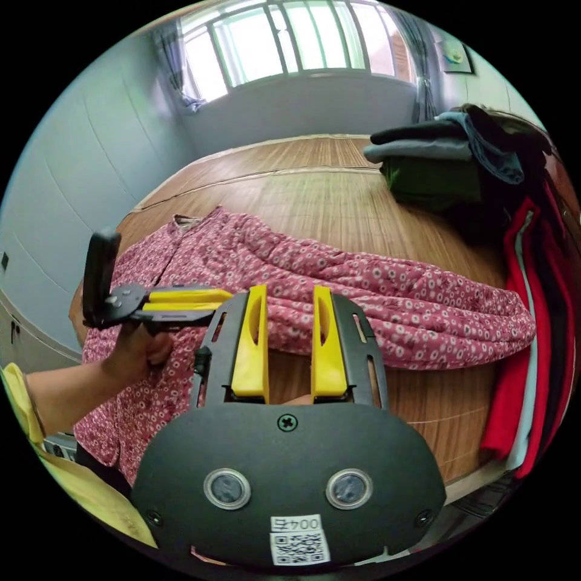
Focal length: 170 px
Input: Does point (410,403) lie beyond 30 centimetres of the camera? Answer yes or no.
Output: No
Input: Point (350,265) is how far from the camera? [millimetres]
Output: 229 millimetres
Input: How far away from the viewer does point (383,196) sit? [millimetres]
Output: 379 millimetres
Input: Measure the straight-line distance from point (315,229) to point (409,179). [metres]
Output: 0.297 metres
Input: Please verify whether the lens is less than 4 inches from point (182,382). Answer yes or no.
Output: No
